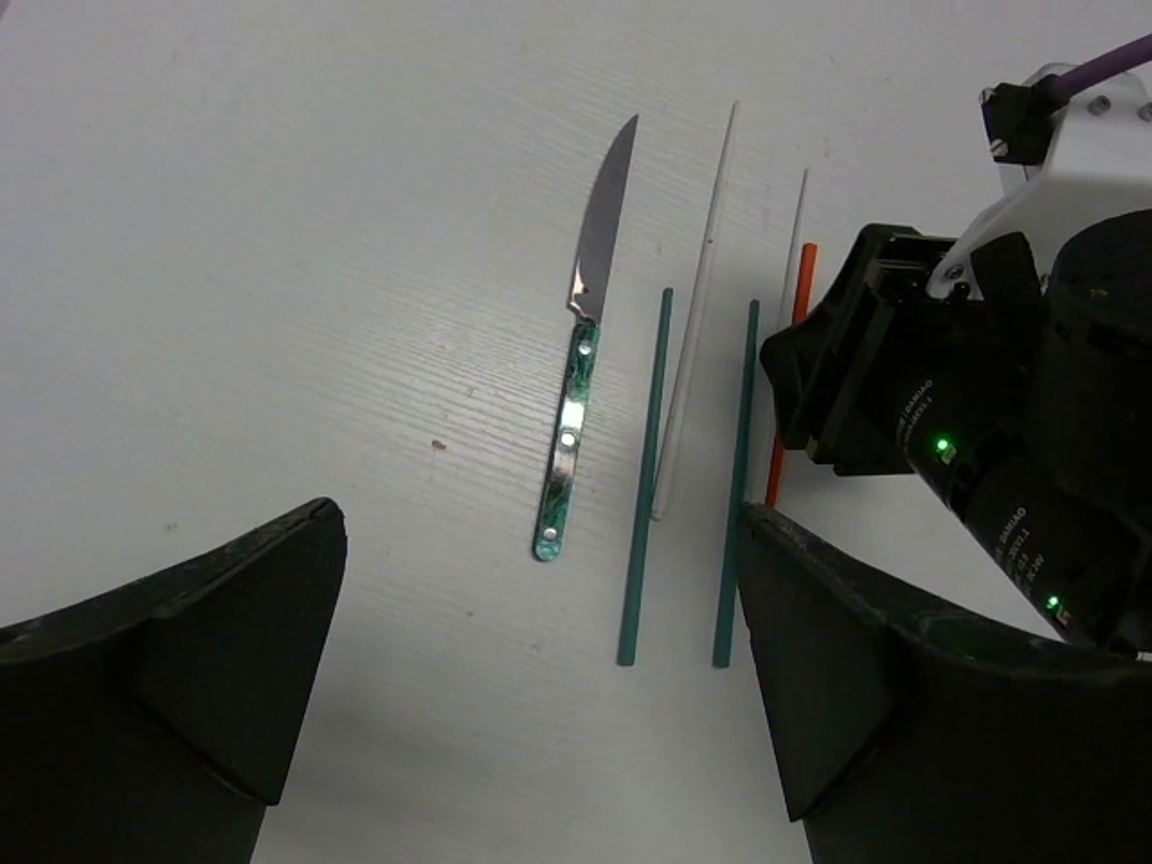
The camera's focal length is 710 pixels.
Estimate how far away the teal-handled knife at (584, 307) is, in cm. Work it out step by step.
True size: about 21.9 cm
Edge pixels: (541, 560), (614, 140)
Size in the image = sqrt((614 - 541)^2 + (560 - 140)^2) = 426 px
Distance from the camera = focal length * true size / size in the image = 710 * 21.9 / 426 = 36.5 cm
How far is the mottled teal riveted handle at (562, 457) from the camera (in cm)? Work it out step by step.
True size: about 11.9 cm
Edge pixels: (543, 561), (589, 320)
Size in the image = sqrt((589 - 543)^2 + (561 - 320)^2) = 245 px
Distance from the camera = focal length * true size / size in the image = 710 * 11.9 / 245 = 34.5 cm
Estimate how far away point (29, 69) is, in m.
0.32
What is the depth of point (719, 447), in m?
0.36
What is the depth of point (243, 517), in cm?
31.0
